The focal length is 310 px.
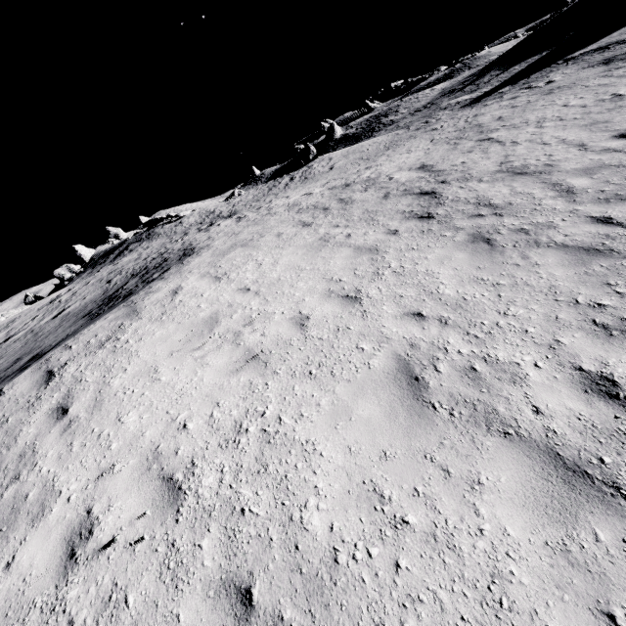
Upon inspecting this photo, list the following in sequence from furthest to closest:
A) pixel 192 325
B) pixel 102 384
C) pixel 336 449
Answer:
pixel 192 325 > pixel 102 384 > pixel 336 449

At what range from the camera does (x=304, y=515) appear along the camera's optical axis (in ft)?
10.0

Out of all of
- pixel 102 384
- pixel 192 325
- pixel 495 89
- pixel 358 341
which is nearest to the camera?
pixel 358 341

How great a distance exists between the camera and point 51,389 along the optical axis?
18.4 ft

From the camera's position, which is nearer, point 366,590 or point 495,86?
point 366,590

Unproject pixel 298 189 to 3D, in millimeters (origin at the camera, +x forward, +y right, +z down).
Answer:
(24156, -1095, -9549)

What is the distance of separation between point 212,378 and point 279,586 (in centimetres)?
302

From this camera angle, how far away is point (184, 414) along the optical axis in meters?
4.49

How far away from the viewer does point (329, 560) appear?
8.90 feet

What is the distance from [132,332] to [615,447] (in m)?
7.84

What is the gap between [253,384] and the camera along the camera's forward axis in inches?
187

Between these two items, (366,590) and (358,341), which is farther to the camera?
(358,341)

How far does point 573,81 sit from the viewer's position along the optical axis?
15586 mm

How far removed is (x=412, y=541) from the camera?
2.69 metres

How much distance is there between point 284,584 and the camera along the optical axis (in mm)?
2662

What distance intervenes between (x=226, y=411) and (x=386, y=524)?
2.51 m

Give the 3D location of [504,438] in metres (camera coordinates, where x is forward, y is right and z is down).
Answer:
(3.22, 1.97, 1.29)

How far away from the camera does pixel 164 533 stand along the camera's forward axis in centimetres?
323

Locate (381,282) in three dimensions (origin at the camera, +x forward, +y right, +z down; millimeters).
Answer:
(6270, 1381, -617)

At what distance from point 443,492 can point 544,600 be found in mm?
901

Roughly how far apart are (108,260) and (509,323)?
1480 inches

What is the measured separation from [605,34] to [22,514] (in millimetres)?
37302

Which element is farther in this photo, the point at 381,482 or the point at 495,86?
the point at 495,86
